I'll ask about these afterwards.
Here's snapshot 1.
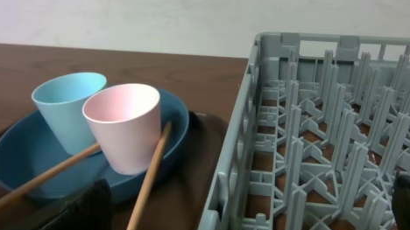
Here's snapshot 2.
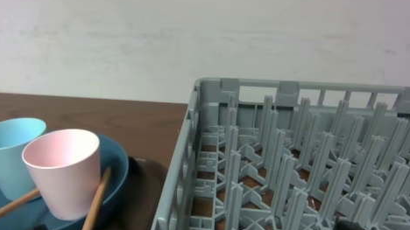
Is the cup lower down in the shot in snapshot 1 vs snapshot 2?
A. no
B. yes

A

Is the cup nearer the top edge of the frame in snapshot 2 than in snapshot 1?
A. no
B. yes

A

